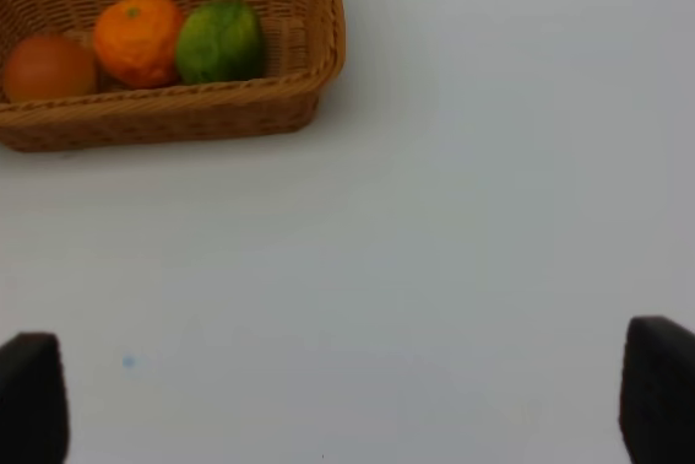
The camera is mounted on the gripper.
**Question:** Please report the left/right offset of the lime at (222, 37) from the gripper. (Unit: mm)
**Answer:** 70 millimeters left to line up with the lime at (222, 37).

